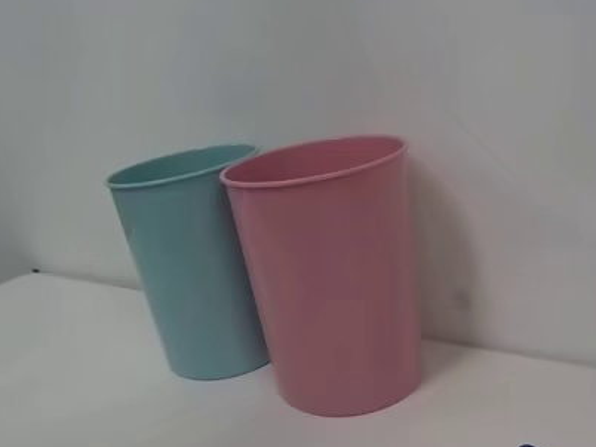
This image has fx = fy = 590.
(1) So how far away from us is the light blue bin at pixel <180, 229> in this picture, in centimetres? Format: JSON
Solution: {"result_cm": 55.7}
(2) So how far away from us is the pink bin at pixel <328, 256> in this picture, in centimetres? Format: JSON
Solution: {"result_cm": 46.6}
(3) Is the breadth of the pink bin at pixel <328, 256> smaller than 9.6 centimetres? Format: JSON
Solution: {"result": false}
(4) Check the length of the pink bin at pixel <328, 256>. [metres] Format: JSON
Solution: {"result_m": 0.265}
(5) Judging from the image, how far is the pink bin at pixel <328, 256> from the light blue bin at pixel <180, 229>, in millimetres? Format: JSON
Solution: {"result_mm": 167}
